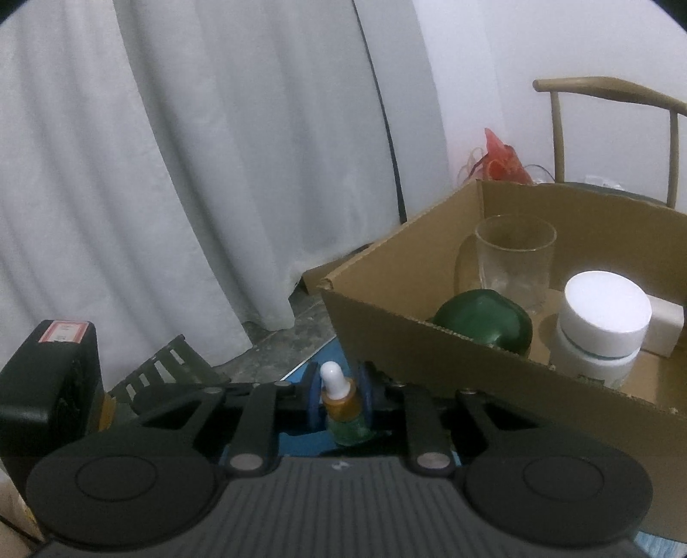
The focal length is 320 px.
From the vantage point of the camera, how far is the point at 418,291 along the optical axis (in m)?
0.23

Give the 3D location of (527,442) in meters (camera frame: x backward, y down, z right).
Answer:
(-0.057, 0.033, 0.040)

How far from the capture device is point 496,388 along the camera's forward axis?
0.12 meters

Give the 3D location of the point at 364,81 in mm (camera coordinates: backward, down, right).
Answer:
(-1065, -869, 67)

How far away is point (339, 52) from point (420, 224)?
117.2 centimetres

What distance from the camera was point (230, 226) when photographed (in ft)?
2.92

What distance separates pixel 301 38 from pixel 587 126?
1.24 m

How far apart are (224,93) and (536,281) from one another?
1010mm

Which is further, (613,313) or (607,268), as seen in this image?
(607,268)

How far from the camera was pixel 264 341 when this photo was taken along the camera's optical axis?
3.606ft

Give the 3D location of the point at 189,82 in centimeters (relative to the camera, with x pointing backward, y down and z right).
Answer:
(-63.7, -58.7, -43.2)

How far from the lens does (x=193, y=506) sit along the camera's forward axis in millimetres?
41

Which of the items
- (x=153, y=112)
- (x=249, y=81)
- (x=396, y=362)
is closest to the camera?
(x=396, y=362)

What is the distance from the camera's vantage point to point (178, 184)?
0.79 m

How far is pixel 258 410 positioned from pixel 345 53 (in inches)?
52.48

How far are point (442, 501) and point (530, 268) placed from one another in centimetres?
22.1

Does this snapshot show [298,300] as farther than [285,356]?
Yes

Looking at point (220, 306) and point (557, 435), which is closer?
point (557, 435)

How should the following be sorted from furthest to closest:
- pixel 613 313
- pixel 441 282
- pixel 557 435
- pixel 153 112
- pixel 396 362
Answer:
pixel 153 112 > pixel 441 282 > pixel 396 362 > pixel 613 313 > pixel 557 435

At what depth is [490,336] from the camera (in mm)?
184

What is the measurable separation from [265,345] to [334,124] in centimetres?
85.8

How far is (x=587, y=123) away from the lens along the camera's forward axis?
0.93 metres

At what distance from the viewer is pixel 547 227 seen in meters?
0.23
